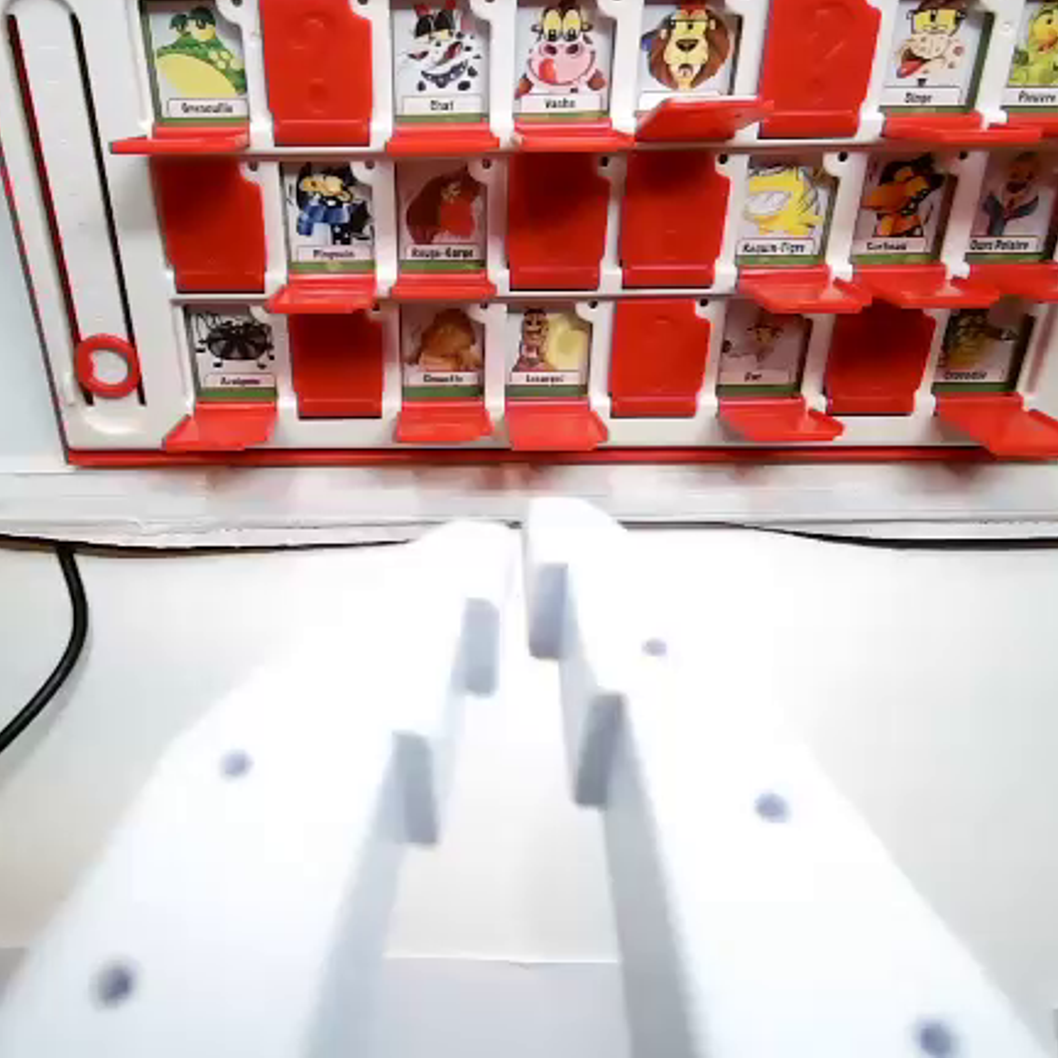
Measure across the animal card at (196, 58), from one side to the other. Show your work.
Actual span ≈ 2.5 cm
Opposite edges: (148, 62), (243, 56)
Span in the image = √((243 - 148)² + (62 - 56)²) = 95 px
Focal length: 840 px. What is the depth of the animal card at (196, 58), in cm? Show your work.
Depth = focal length · actual span / span in the image = 840 · 2.5 / 95 = 22.1 cm
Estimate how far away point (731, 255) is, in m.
0.241
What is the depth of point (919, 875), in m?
0.242
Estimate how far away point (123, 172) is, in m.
0.231
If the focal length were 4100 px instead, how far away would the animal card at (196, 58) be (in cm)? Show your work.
Depth = focal length · actual span / span in the image = 4100 · 2.5 / 95 = 107.9 cm
